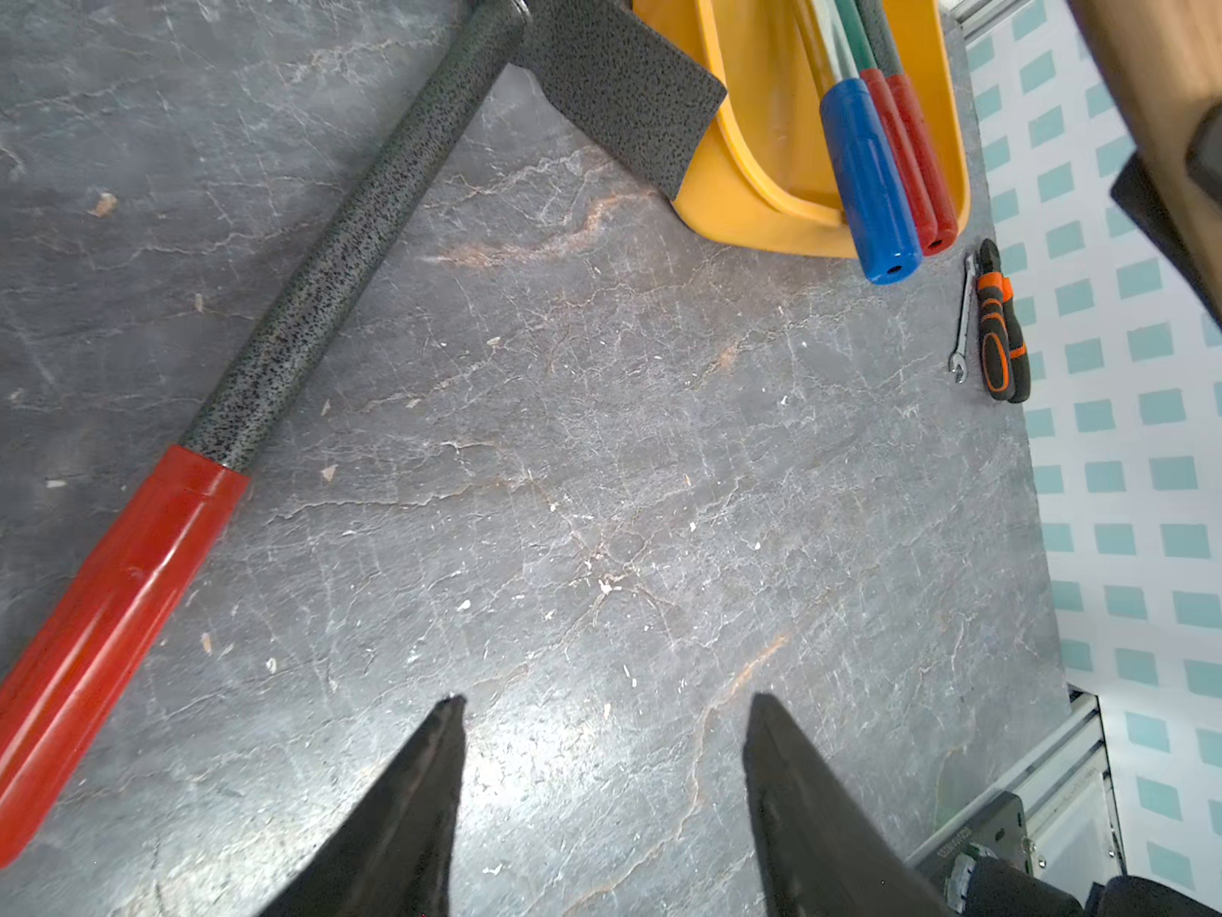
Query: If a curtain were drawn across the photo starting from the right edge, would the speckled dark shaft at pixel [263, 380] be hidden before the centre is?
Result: no
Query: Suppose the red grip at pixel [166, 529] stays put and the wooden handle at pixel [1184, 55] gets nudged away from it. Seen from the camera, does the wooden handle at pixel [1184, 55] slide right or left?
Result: right
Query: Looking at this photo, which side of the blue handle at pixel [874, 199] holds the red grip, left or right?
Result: left
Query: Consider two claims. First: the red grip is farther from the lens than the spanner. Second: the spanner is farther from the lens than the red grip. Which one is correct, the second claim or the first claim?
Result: the second claim
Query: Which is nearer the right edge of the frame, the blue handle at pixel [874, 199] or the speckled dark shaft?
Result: the blue handle
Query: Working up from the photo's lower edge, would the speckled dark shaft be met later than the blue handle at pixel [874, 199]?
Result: no
